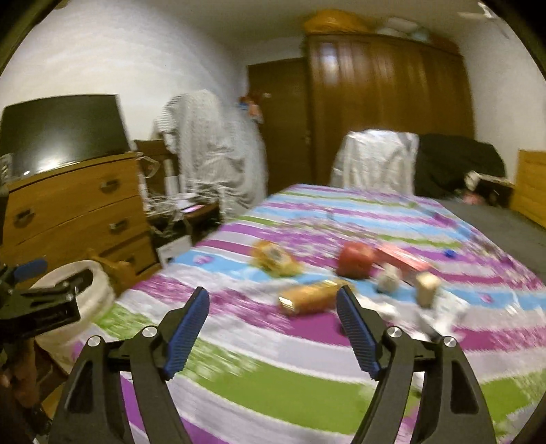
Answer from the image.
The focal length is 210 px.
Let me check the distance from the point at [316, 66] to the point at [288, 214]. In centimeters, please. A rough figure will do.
approx. 203 cm
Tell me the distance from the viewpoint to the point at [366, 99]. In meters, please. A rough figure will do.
approx. 1.77 m
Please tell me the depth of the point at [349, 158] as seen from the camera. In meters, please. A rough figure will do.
approx. 1.57 m
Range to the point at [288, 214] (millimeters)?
approx. 757 mm
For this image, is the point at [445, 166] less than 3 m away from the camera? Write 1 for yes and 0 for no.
1
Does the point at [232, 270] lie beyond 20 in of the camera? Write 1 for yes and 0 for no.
0
